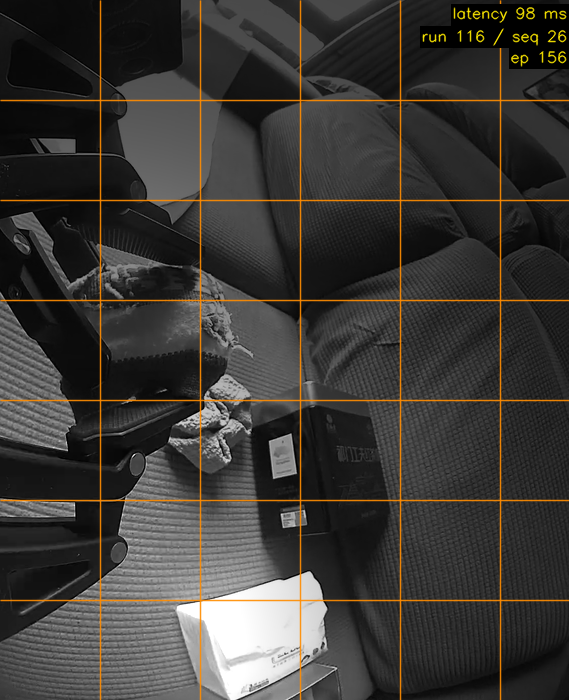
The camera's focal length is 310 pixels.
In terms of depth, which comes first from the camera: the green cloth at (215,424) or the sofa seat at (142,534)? sofa seat
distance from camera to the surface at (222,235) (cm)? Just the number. 43.3
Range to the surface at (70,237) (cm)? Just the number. 10.1
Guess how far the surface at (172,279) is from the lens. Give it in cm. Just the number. 10.1
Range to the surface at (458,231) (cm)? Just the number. 44.9
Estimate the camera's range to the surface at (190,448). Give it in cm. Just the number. 24.1
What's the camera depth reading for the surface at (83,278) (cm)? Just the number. 9.5
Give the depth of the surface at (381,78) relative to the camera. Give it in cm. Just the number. 93.7
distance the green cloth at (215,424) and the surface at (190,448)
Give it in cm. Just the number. 3.4
